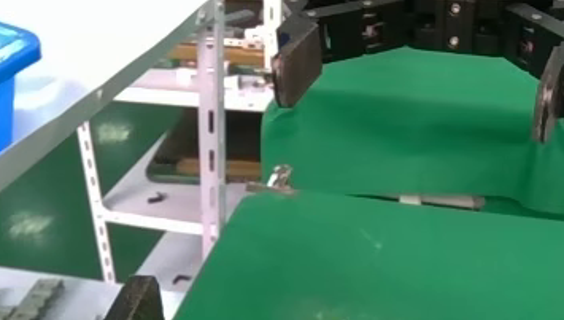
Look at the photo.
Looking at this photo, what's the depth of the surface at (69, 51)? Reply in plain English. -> The surface at (69, 51) sits about 1.9 feet away.
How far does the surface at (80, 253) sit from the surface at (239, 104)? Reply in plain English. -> Looks like 3.0 feet.
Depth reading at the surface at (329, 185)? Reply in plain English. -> Roughly 4.8 feet.
